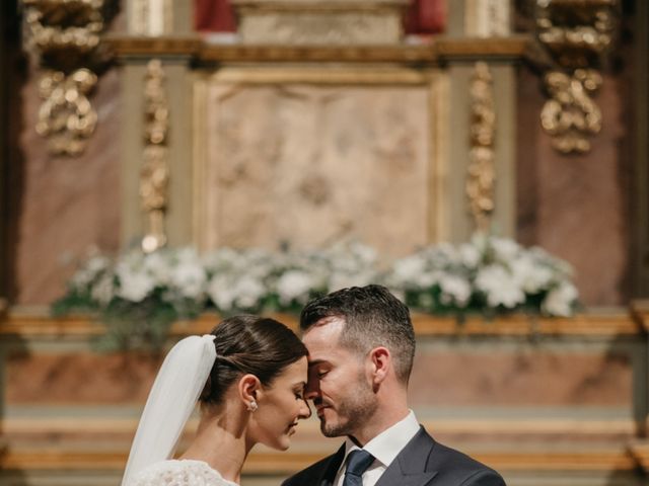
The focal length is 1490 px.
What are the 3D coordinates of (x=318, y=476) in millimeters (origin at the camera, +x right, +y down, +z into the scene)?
(-17, 720, 4594)

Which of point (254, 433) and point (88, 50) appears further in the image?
point (88, 50)

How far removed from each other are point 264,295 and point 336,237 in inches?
45.5

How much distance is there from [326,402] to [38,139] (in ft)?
18.8

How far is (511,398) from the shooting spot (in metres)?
8.45

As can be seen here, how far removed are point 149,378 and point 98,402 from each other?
356 mm

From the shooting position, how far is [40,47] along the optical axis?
9711 millimetres

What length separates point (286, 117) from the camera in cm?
969

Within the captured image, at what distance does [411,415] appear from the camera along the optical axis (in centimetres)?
455

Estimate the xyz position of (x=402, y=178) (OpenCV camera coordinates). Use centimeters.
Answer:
(50, -42, 962)

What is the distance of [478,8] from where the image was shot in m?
9.55

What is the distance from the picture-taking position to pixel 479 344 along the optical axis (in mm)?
8469

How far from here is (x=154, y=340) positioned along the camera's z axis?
8477 mm

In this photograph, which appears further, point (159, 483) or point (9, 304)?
point (9, 304)

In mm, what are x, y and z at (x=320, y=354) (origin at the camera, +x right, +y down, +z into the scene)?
(-11, 342, 4547)

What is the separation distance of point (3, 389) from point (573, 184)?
382cm

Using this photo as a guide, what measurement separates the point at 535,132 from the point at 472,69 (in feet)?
1.98

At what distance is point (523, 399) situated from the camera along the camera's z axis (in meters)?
8.46

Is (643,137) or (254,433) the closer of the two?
(254,433)

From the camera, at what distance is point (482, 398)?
845 centimetres

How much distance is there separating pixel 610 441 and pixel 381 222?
6.80 feet
